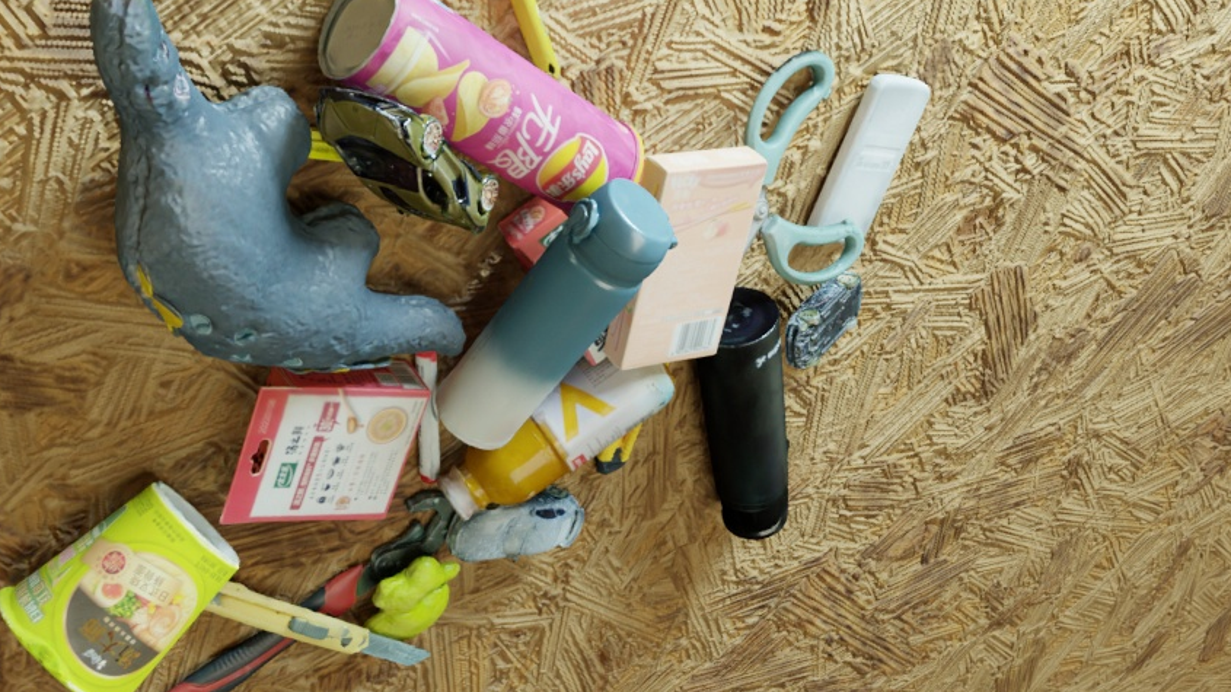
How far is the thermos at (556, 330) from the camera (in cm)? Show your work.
Edge pixels: (650, 192), (456, 438)
True span parallel to the image plane: about 20.5 cm
Span in pixels = sqrt((650 - 456)^2 + (438 - 192)^2) = 313 px
Focal length: about 1340 px
Depth = focal length * true span / span in pixels = 1340 * 20.5 / 313 = 87.8 cm
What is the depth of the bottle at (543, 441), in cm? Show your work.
Edge pixels: (463, 517), (656, 365)
True span parallel to the image plane: about 18.3 cm
Span in pixels = sqrt((656 - 463)^2 + (517 - 365)^2) = 246 px
Depth = focal length * true span / span in pixels = 1340 * 18.3 / 246 = 99.7 cm
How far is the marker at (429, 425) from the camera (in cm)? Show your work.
Edge pixels: (426, 352), (430, 482)
True span parallel to the image plane: about 9.3 cm
Span in pixels = sqrt((430 - 426)^2 + (482 - 352)^2) = 130 px
Depth = focal length * true span / span in pixels = 1340 * 9.3 / 130 = 95.9 cm
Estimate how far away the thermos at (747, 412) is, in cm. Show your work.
Edge pixels: (738, 286), (750, 538)
True span parallel to the image plane: about 21.0 cm
Span in pixels = sqrt((750 - 738)^2 + (538 - 286)^2) = 252 px
Depth = focal length * true span / span in pixels = 1340 * 21.0 / 252 = 111.7 cm
